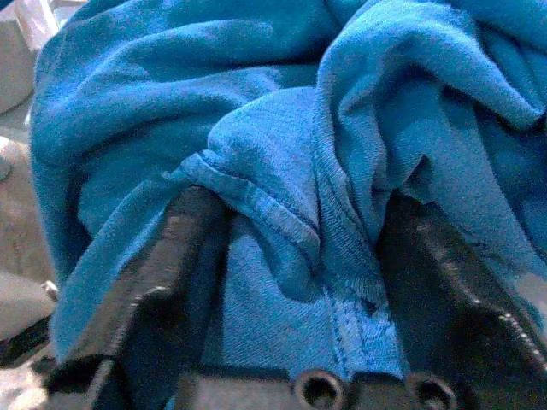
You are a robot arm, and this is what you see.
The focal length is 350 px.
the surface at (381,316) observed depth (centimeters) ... 8.6
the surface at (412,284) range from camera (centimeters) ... 7.4
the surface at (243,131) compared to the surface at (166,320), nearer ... surface at (166,320)
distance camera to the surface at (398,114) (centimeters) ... 8.0
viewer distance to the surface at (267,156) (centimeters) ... 8.1
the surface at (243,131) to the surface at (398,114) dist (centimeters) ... 3.7
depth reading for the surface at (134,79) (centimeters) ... 9.3
